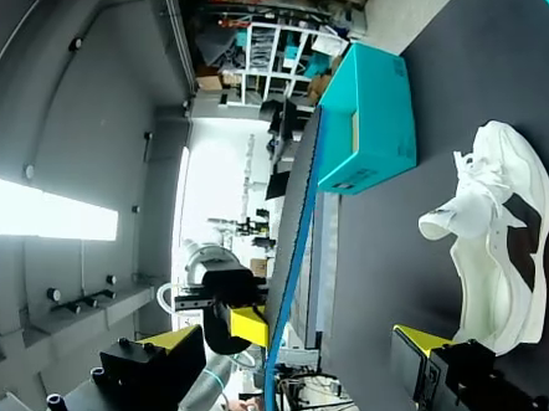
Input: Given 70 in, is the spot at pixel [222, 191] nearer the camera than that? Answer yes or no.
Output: No
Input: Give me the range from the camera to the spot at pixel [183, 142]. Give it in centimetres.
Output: It's 481.5 cm away.
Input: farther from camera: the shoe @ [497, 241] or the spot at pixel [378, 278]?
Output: That's the spot at pixel [378, 278].
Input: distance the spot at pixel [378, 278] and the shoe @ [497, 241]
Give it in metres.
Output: ~0.455 m
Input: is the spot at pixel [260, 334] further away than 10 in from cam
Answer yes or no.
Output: No
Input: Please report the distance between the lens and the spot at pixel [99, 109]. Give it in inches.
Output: 114.8 in, roughly.
